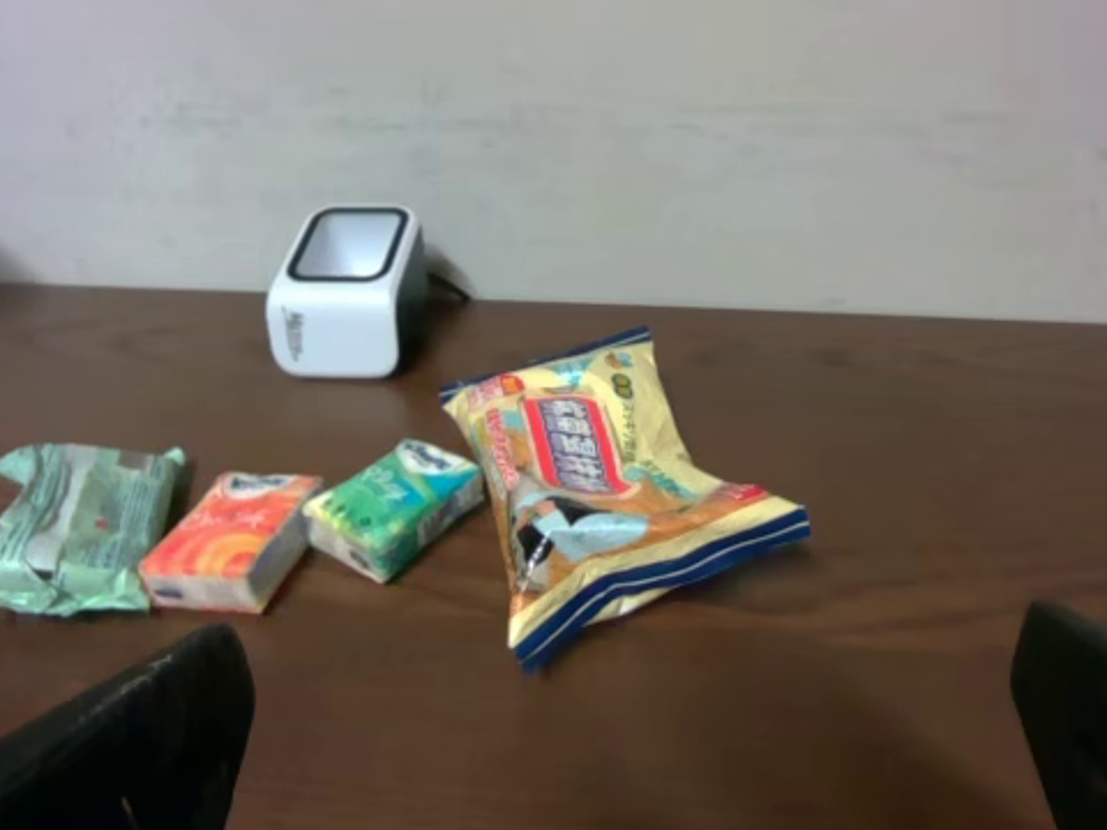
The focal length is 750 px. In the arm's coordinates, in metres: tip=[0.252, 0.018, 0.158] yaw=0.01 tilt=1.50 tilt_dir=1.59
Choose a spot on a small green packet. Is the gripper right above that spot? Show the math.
Small green packet: pixel (54, 563)
Where the gripper would land: below the picture
Offset right in the picture ≈ -0.237 m
Offset up in the picture ≈ 0.171 m
Picture right, in the arm's axes = (cos(yaw), sin(yaw)) = (cos(0.01), sin(0.01)) = (1.000, 0.010)
Picture up, in the arm's axes = (-sin(yaw), cos(yaw)) = (-0.010, 1.000)
Move = offset right × picture right + offset up × picture up = -0.237 × (1.000, 0.010) + 0.171 × (-0.010, 1.000) = (-0.239, 0.169) m
Goal = tip + move = (0.252, 0.018) + (-0.239, 0.169) = (0.013, 0.187) m
Distance to move = √((-0.239)² + 0.169²) = 0.293 m
Lined up (within 0.02 m)? 0.293 ≥ 0.02, so no
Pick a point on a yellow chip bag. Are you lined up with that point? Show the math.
Yellow chip bag: pixel (621, 526)
Where the gripper would land: below the picture
Offset right in the picture ≈ -0.001 m
Offset up in the picture ≈ 0.170 m
Picture right, in the arm's axes = (cos(yaw), sin(yaw)) = (cos(0.01), sin(0.01)) = (1.000, 0.010)
Picture up, in the arm's axes = (-sin(yaw), cos(yaw)) = (-0.010, 1.000)
Move = offset right × picture right + offset up × picture up = -0.001 × (1.000, 0.010) + 0.170 × (-0.010, 1.000) = (-0.003, 0.170) m
Goal = tip + move = (0.252, 0.018) + (-0.003, 0.170) = (0.249, 0.188) m
Distance to move = √((-0.003)² + 0.170²) = 0.170 m
Lined up (within 0.02 m)? 0.170 ≥ 0.02, so no
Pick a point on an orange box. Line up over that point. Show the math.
Orange box: pixel (217, 566)
Where the gripper would land: below the picture
Offset right in the picture ≈ -0.172 m
Offset up in the picture ≈ 0.177 m
Picture right, in the arm's axes = (cos(yaw), sin(yaw)) = (cos(0.01), sin(0.01)) = (1.000, 0.010)
Picture up, in the arm's axes = (-sin(yaw), cos(yaw)) = (-0.010, 1.000)
Move = offset right × picture right + offset up × picture up = -0.172 × (1.000, 0.010) + 0.177 × (-0.010, 1.000) = (-0.174, 0.175) m
Goal = tip + move = (0.252, 0.018) + (-0.174, 0.175) = (0.078, 0.193) m
Distance to move = √((-0.174)² + 0.175²) = 0.247 m
Lined up before moving (within 0.02 m)? 0.247 ≥ 0.02, so no
